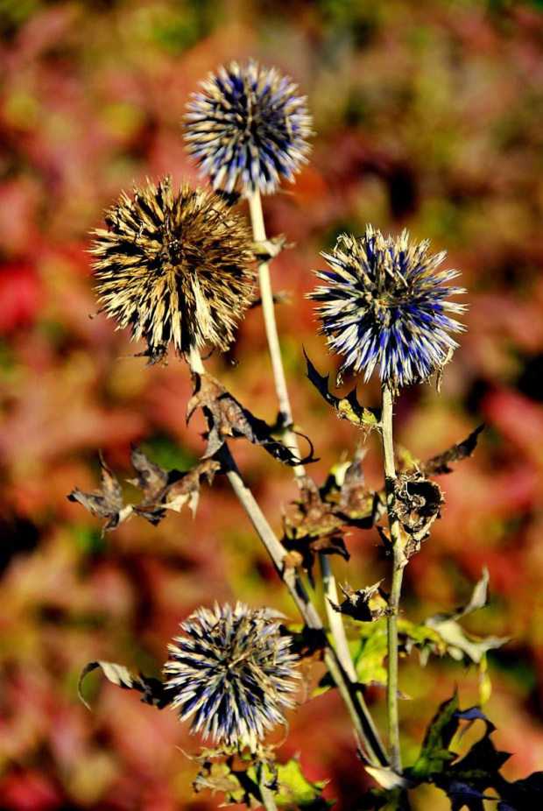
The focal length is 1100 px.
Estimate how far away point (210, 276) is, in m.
0.276
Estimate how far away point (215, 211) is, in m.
0.273
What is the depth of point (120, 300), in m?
0.272
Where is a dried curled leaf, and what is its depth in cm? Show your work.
Pixel: (151, 489)
Endpoints: (69, 499), (218, 469)
Apparent span = sqrt((218 - 69)^2 + (499 - 469)^2) = 152 px
True span ≈ 3.7 cm
Depth = focal length * true span / apparent span = 1100 * 3.7 / 152 = 26.8 cm
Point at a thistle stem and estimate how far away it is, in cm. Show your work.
Pixel: (287, 424)
Endpoints: (249, 196), (350, 680)
Apparent span = sqrt((350 - 249)^2 + (680 - 196)^2) = 494 px
True span ≈ 13.0 cm
Depth = focal length * true span / apparent span = 1100 * 13.0 / 494 = 28.9 cm
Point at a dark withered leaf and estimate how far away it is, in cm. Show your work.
Pixel: (235, 422)
Endpoints: (193, 394), (306, 463)
Apparent span = sqrt((306 - 193)^2 + (463 - 394)^2) = 132 px
True span ≈ 3.1 cm
Depth = focal length * true span / apparent span = 1100 * 3.1 / 132 = 25.8 cm
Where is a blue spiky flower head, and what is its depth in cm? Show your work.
Pixel: (388, 307)
Endpoints: (346, 234), (426, 379)
Apparent span = sqrt((426 - 346)^2 + (379 - 234)^2) = 166 px
True span ≈ 3.8 cm
Depth = focal length * true span / apparent span = 1100 * 3.8 / 166 = 25.2 cm
